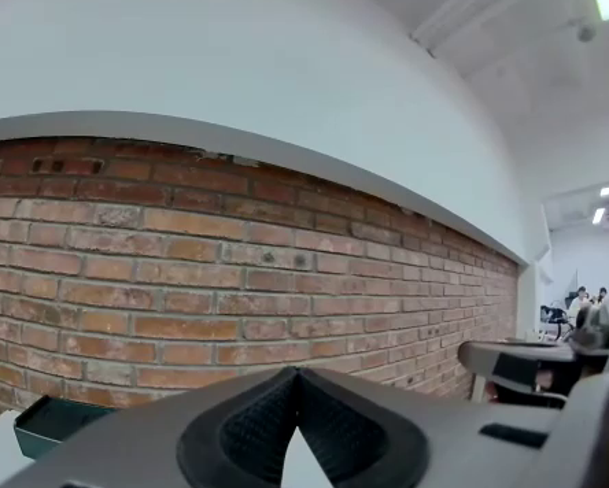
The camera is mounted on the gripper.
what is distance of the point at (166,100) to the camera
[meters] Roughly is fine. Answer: 0.33 m
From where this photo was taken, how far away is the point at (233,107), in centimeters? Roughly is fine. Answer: 39 cm
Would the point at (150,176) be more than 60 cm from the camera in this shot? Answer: no
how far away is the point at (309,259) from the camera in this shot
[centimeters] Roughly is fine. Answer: 56 cm
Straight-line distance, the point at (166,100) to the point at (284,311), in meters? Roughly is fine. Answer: 0.54 m
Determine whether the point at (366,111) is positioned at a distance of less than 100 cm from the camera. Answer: yes
